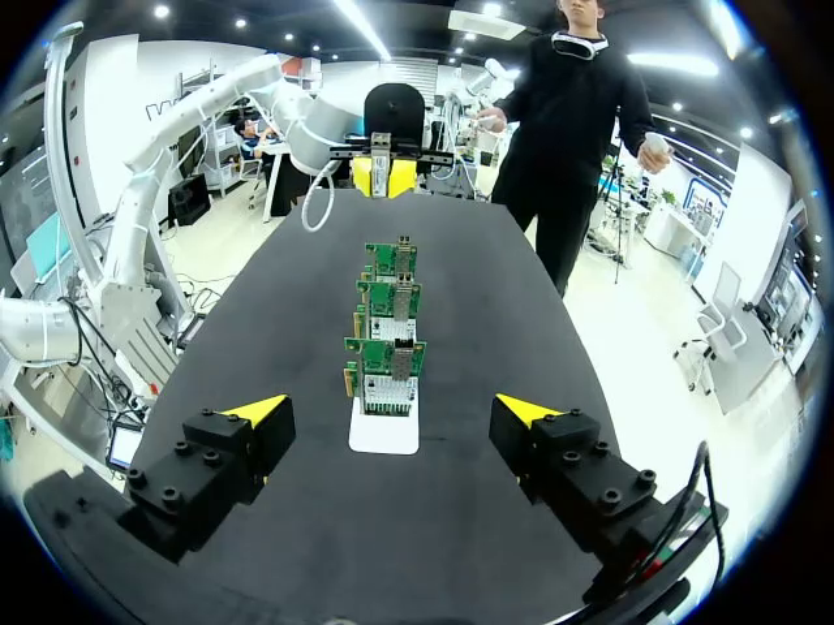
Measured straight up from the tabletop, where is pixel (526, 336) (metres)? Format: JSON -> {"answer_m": 0.00}
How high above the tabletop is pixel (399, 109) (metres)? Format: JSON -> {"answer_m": 0.30}
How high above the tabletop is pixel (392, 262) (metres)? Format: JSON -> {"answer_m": 0.13}
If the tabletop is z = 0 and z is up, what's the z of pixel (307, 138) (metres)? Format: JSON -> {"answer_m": 0.25}
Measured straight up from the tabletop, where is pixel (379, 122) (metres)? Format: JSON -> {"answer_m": 0.29}
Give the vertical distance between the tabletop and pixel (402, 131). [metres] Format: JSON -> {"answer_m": 0.28}
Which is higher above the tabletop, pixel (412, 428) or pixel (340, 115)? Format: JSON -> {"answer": "pixel (340, 115)"}
